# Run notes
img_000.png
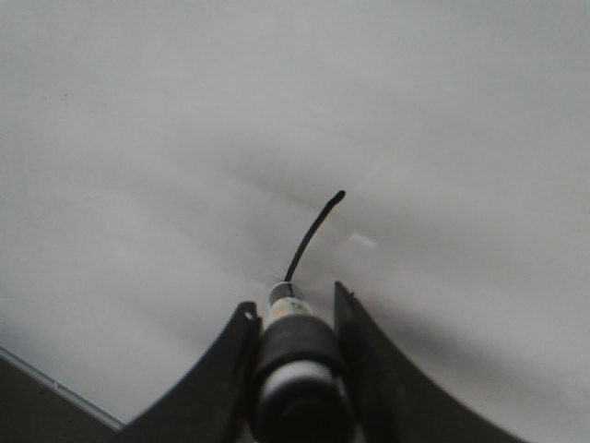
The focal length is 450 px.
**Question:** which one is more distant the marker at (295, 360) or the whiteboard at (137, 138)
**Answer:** The whiteboard

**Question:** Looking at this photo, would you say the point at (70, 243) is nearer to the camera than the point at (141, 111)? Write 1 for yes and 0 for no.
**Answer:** 0

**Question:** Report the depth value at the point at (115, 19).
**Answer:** 188 millimetres

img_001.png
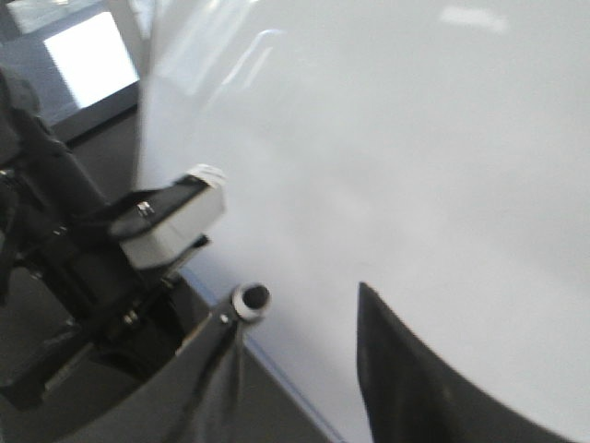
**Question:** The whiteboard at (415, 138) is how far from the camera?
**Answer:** 390 millimetres

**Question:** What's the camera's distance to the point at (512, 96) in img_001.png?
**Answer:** 328 millimetres

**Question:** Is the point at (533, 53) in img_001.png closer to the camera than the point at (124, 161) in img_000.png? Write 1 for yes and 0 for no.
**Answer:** 0

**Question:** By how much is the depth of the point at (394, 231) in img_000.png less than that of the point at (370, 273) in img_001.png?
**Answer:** 258 millimetres

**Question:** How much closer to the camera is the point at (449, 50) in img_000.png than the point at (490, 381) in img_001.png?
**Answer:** 221 millimetres

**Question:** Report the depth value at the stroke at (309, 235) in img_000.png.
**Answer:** 206 millimetres

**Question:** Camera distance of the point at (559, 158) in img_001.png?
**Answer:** 312 millimetres

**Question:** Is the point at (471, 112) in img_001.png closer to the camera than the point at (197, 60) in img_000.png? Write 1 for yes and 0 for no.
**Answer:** 0

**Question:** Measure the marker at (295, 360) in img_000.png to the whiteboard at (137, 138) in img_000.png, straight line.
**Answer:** 160 millimetres

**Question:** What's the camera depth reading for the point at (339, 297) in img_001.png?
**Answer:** 480 millimetres

